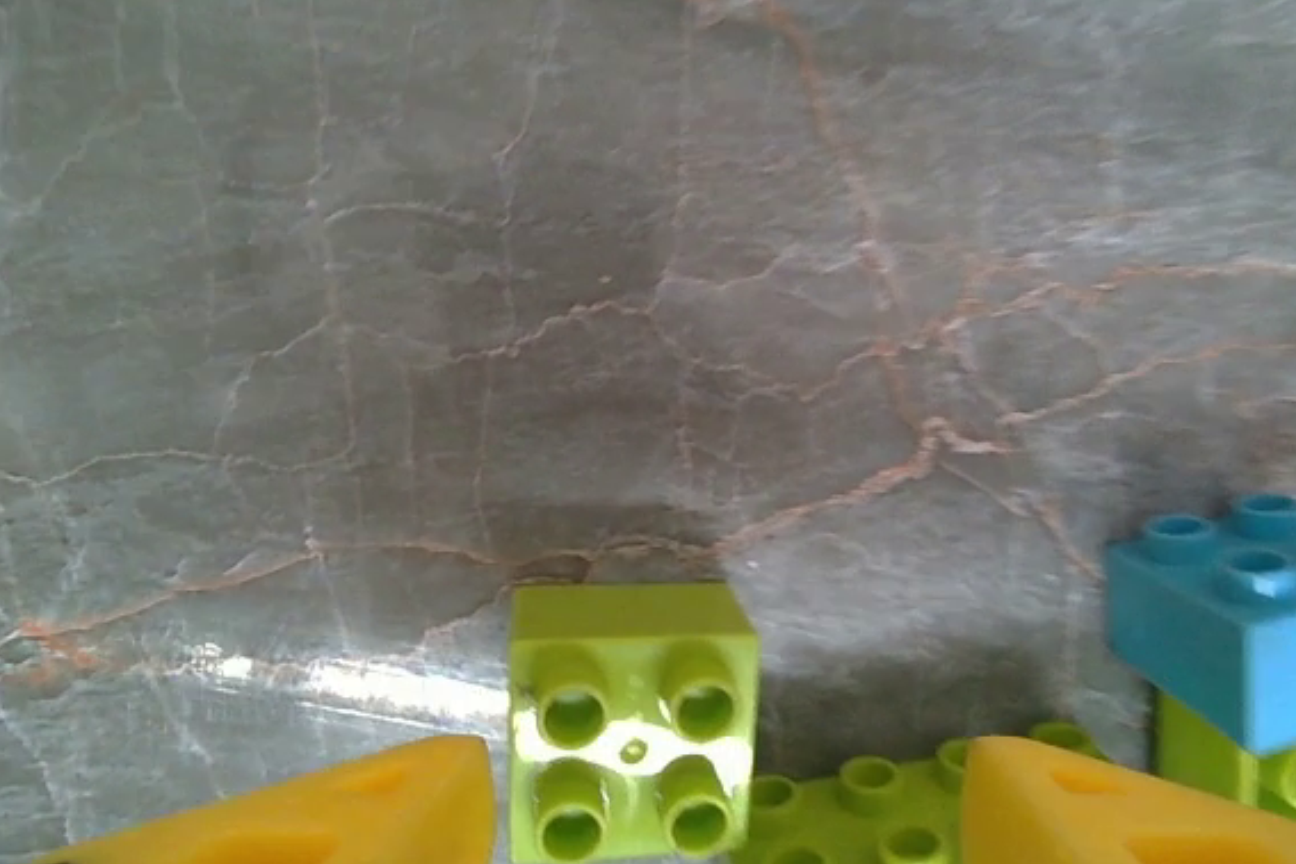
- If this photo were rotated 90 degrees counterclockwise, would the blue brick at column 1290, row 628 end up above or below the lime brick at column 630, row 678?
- above
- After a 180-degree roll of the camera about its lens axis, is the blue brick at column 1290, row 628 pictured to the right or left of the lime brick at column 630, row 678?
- left
